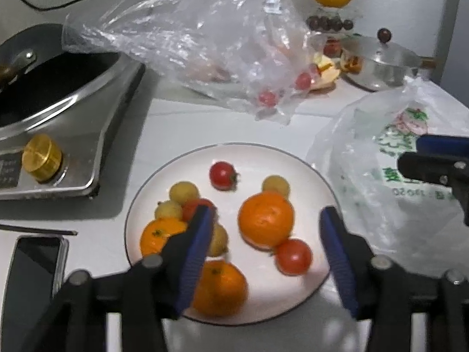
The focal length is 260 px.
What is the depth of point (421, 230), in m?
0.215
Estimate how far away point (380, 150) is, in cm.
31.0
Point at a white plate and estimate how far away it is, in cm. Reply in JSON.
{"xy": [276, 293], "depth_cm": 16.9}
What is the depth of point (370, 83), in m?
0.425
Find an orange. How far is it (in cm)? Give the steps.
Position in the image: (266, 215)
Edge pixels: (242, 236), (289, 203)
Apparent span = sqrt((289 - 242)^2 + (236 - 203)^2) = 57 px
Actual span: about 4.3 cm
Distance = focal length * actual span / apparent span = 260 * 4.3 / 57 = 19.6 cm
